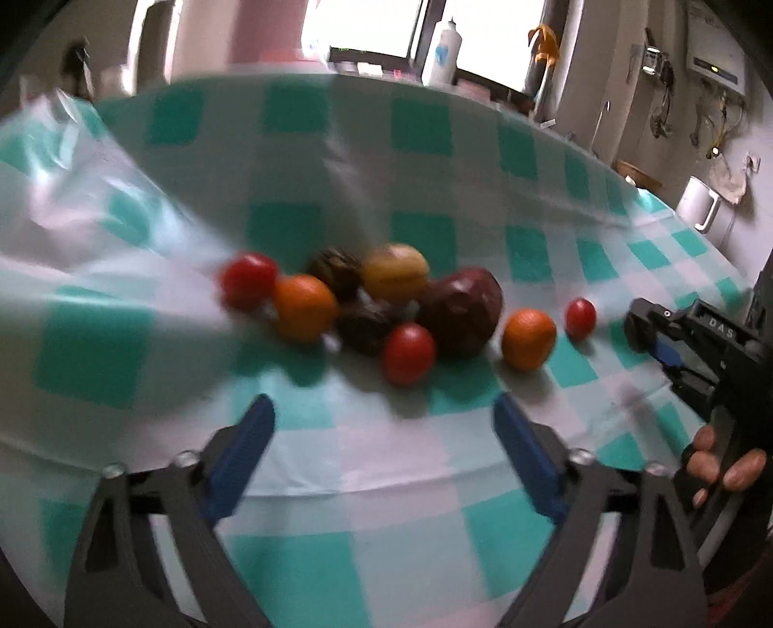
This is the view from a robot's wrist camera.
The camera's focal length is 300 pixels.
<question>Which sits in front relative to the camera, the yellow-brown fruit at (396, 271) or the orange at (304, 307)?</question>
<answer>the orange</answer>
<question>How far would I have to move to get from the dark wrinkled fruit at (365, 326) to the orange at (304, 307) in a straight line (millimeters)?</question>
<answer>38 millimeters</answer>
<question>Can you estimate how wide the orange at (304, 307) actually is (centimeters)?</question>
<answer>3.9 centimeters</answer>
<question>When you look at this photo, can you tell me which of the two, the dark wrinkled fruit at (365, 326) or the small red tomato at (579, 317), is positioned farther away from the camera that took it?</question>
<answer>the small red tomato</answer>
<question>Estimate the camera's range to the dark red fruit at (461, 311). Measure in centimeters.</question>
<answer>17.5 centimeters</answer>
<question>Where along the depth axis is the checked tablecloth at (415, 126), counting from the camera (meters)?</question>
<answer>0.226 meters</answer>
